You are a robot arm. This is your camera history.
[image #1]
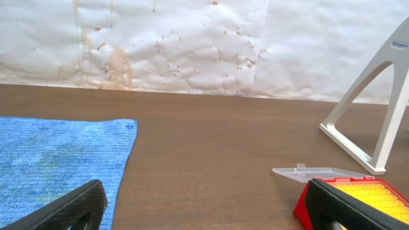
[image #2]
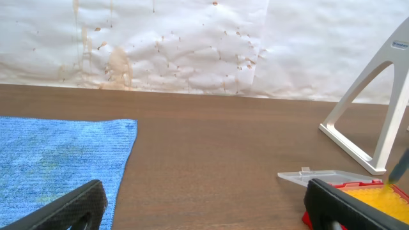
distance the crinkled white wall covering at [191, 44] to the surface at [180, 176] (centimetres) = 37
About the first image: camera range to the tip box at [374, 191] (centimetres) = 27
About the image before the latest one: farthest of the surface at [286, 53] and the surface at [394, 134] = surface at [286, 53]
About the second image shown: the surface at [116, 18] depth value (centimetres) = 51
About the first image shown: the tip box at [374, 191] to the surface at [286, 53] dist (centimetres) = 45
